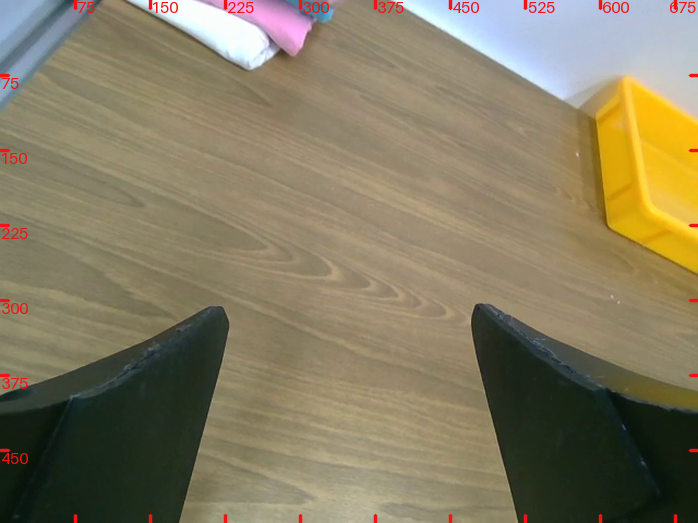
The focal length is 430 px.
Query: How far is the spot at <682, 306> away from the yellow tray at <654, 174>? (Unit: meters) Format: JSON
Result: {"value_m": 0.218}
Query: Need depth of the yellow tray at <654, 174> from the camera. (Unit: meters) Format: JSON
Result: {"value_m": 0.631}
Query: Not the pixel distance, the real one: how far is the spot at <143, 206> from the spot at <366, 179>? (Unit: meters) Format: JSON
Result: {"value_m": 0.199}
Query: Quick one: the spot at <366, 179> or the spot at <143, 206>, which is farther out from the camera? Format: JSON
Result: {"value": "spot at <366, 179>"}
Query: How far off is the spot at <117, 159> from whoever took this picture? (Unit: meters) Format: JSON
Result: {"value_m": 0.320}
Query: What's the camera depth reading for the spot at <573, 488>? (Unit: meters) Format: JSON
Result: {"value_m": 0.082}
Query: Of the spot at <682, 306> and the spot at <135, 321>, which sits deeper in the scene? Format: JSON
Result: {"value": "spot at <682, 306>"}
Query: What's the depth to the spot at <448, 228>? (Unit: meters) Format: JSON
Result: {"value_m": 0.425}
